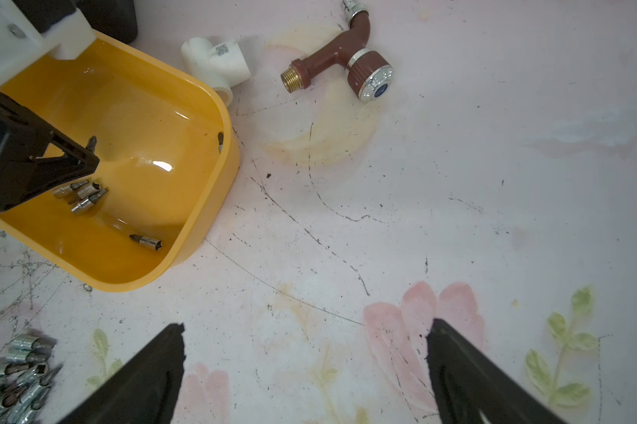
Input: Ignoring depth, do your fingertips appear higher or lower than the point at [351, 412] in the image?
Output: higher
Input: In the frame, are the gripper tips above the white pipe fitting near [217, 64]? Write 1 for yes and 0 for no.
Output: 0
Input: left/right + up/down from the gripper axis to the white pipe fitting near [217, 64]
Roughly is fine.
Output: 82 millimetres to the left, 75 millimetres up
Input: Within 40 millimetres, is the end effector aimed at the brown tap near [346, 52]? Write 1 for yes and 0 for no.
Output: 0
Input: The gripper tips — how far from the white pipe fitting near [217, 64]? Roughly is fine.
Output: 232 millimetres
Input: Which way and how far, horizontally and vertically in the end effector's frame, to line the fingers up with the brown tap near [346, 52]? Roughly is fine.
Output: 39 millimetres to the right, 85 millimetres up
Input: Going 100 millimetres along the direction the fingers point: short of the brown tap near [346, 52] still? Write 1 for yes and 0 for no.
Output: 1
